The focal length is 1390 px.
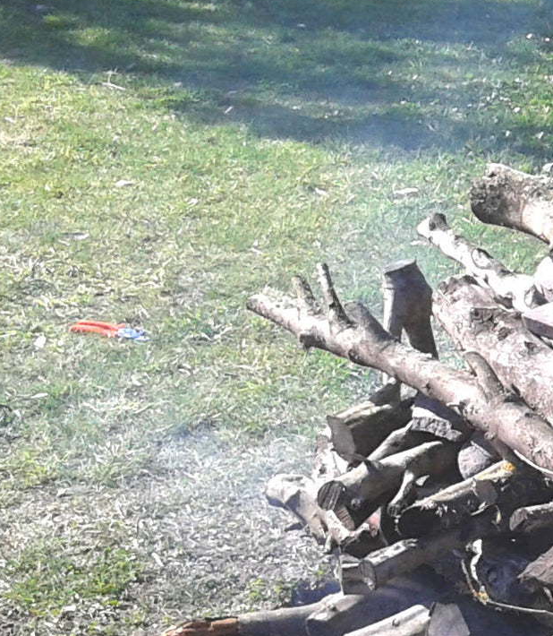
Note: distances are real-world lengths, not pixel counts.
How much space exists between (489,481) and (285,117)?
5.66 metres

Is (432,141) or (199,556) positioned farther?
(432,141)

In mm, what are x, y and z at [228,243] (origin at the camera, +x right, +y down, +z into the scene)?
(-242, -379, 7041)

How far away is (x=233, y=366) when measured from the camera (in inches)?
226

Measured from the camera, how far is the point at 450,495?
12.5 feet

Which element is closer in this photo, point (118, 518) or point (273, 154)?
point (118, 518)

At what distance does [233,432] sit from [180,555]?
0.83 m

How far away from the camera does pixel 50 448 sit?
5.13 meters

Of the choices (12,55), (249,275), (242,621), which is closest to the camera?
(242,621)

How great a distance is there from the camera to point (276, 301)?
5.25 m

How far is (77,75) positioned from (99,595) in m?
6.15

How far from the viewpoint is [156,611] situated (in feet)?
13.9

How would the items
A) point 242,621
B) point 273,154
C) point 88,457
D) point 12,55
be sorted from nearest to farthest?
1. point 242,621
2. point 88,457
3. point 273,154
4. point 12,55

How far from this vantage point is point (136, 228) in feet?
23.7

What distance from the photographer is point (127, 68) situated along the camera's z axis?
10.0 metres

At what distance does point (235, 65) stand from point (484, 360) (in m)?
6.43

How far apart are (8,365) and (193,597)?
5.84 feet

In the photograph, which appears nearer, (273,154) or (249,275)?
(249,275)

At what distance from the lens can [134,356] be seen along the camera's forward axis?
19.2 feet

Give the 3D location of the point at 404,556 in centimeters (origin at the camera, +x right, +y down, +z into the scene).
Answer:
(34, 64, 376)

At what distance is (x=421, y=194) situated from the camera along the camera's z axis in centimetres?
776

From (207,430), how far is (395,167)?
3.30 m

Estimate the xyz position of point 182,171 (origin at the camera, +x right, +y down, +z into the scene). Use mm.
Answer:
(-549, -851, 8066)
